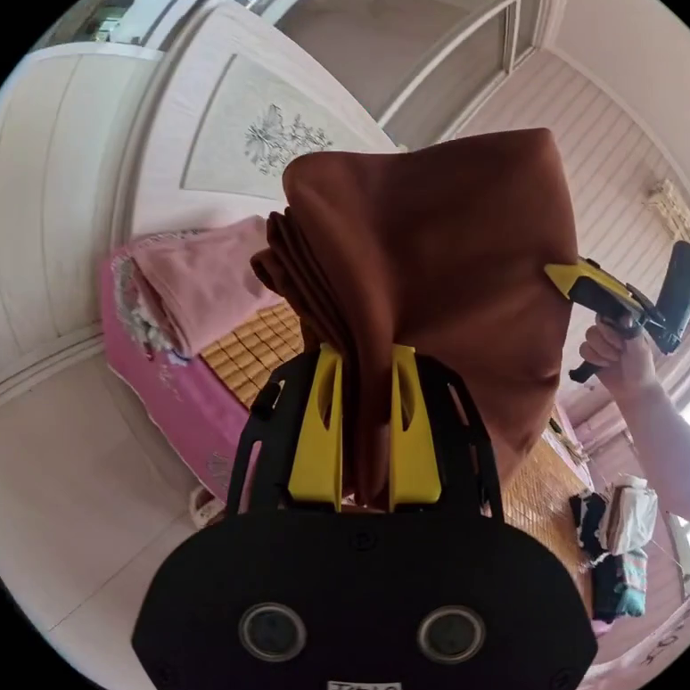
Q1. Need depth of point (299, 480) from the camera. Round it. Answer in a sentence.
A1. That's 0.07 m.

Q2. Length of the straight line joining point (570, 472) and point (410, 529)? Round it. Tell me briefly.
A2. About 1.41 m.

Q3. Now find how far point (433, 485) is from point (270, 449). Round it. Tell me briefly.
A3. About 0.05 m, straight-line.

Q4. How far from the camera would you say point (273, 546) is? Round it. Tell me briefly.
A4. Roughly 0.04 m from the viewpoint.

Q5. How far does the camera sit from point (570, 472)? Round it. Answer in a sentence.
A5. It's about 0.79 m away.

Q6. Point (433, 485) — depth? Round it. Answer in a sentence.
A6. That's 0.06 m.

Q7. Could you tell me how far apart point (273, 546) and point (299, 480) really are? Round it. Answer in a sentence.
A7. I get 0.02 m.

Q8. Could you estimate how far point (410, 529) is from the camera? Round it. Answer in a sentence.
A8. The camera is 0.05 m from point (410, 529).

